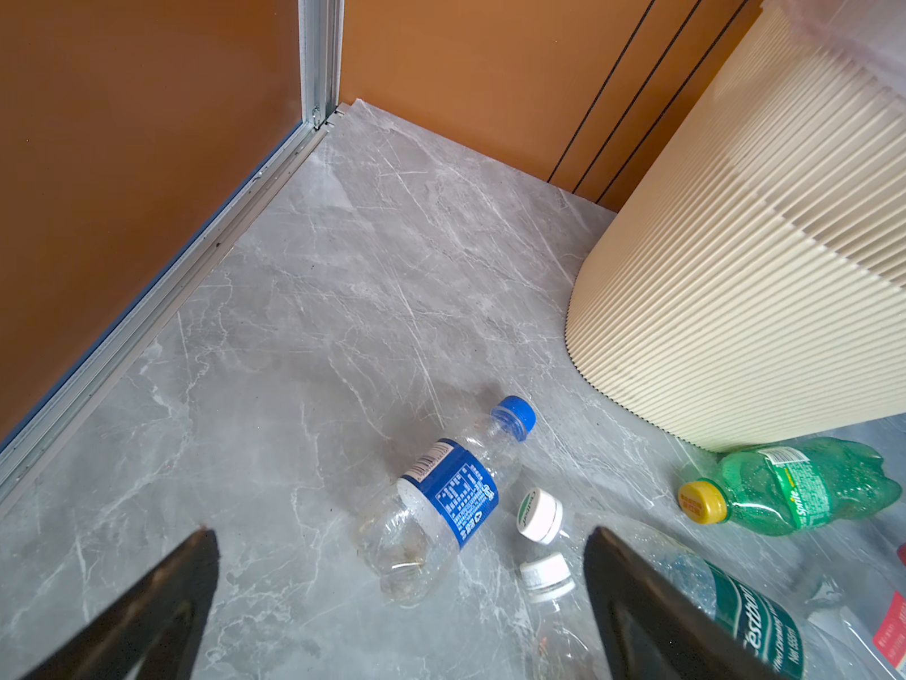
To bring the blue cap at column 516, row 414 to the yellow cap at column 701, row 499, is the motion to the right or to the left in the image?
=> right
Which way must the small green bottle at column 776, row 487 move to reach the blue-capped bottle at column 422, row 518, left or right?
=> left
If the blue-capped bottle at column 422, row 518 were slid to the blue cap at column 516, row 414, which way would it move in the image, down or up?
=> up
